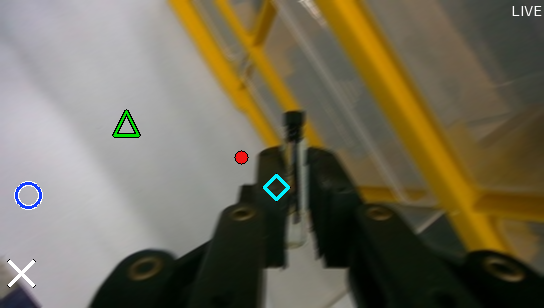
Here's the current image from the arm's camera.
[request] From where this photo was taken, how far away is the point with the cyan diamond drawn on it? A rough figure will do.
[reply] 78 mm
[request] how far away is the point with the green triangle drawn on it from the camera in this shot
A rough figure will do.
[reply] 280 mm
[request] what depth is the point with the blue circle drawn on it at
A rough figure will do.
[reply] 257 mm
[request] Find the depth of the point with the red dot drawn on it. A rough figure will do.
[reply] 300 mm
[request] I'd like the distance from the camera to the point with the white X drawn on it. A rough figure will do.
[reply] 251 mm
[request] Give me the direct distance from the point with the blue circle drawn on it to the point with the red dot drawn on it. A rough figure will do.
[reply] 202 mm
